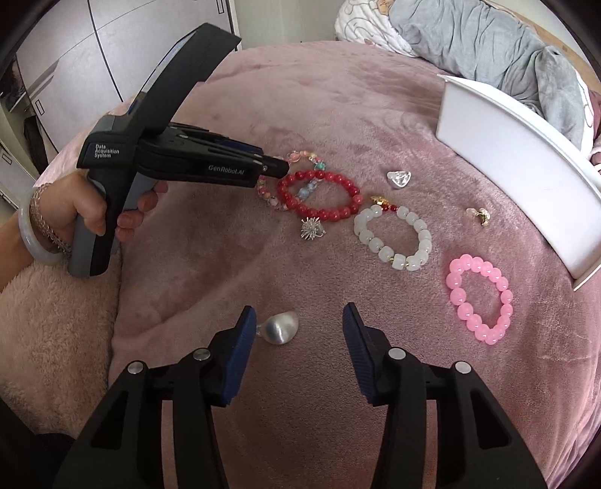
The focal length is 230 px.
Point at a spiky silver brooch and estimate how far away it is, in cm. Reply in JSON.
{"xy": [311, 227], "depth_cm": 18.1}
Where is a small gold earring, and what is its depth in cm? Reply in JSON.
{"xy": [480, 213], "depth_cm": 16.7}
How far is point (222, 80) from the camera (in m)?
0.396
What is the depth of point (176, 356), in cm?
13.7
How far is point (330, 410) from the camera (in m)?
0.107
